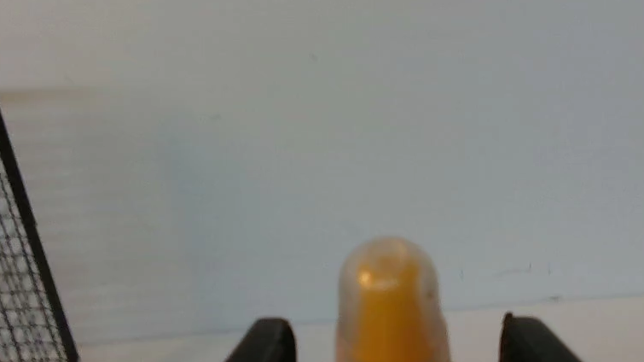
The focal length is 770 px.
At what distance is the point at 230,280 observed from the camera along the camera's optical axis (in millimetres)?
554

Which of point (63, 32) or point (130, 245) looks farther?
point (130, 245)

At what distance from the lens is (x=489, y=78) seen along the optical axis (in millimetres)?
470

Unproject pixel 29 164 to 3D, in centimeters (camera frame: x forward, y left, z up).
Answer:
(49.7, 18.2, 1.0)

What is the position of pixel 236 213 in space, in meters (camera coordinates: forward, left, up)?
(0.523, 0.057, -0.022)

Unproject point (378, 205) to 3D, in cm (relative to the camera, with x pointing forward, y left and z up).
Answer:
(52.2, -3.8, -1.6)

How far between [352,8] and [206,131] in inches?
4.70

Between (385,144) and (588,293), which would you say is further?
(588,293)

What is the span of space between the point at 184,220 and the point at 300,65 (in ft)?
0.454

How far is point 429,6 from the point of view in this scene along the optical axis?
0.445 metres

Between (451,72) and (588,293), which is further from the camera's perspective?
(588,293)

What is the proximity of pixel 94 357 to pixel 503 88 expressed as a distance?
0.345m

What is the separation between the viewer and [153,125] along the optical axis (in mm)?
484

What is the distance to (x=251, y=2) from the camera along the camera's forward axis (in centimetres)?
44.1

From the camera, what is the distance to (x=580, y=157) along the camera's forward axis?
503 millimetres

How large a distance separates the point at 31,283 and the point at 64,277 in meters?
0.062

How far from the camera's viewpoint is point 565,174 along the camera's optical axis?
0.511 meters

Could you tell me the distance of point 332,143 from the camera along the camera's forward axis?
19.44 inches

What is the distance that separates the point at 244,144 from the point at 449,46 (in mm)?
142

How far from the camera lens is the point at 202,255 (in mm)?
541

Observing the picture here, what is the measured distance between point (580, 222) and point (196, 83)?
278mm
